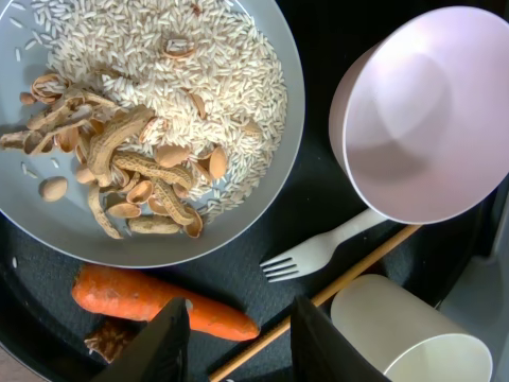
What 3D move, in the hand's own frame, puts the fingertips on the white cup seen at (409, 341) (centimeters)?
Right by 9.6 cm, down by 9.0 cm, forward by 6.7 cm
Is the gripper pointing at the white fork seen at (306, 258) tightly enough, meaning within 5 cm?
No
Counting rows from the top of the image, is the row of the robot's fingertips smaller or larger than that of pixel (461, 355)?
Smaller
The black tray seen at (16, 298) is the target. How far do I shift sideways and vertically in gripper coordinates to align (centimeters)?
Left by 14.8 cm, down by 8.9 cm
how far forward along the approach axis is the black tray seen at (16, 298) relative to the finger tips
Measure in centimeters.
9.9 cm
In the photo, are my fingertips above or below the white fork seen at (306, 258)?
Below
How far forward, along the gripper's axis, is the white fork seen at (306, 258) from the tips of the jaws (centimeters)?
12.9 cm
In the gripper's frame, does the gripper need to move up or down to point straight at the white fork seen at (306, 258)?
Down
